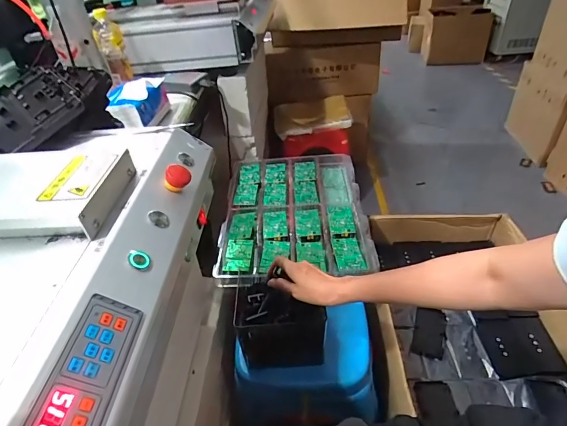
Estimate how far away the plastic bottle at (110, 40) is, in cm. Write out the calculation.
Edges: (96, 8), (125, 81)
Actual span ≈ 20.0 cm
Apparent span = √((125 - 96)² + (81 - 8)²) = 79 px
Focal length ≈ 370 px
Distance from the camera = focal length × actual span / apparent span = 370 × 20.0 / 79 = 93.7 cm
